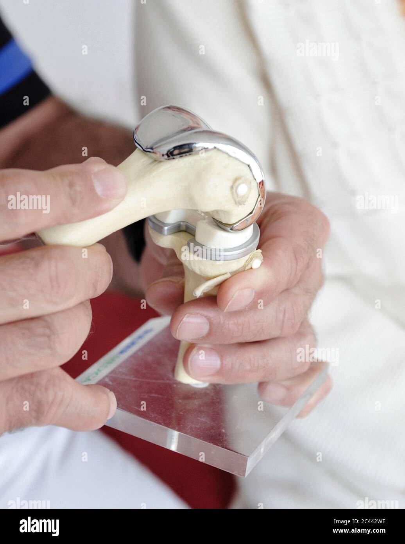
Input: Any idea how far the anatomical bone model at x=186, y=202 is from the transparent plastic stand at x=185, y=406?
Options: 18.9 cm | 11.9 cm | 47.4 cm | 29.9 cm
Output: 11.9 cm
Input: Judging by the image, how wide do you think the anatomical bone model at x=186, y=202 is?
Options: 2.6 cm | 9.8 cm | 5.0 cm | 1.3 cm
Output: 9.8 cm
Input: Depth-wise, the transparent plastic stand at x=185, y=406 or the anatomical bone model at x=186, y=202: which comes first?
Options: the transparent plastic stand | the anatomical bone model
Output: the anatomical bone model
